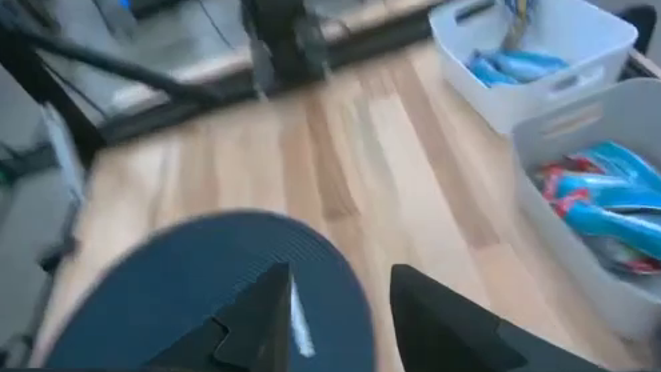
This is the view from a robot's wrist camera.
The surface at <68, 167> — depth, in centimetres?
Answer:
Roughly 64.5 cm from the viewpoint.
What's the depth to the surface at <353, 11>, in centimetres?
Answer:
The camera is 77.5 cm from the surface at <353, 11>.
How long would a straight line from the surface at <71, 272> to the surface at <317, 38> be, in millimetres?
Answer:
485 mm
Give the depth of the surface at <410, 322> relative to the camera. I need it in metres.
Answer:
It's roughly 0.090 m from the lens.
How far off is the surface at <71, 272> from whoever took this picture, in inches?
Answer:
Estimated at 21.2 in.
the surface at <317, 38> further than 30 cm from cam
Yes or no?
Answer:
yes
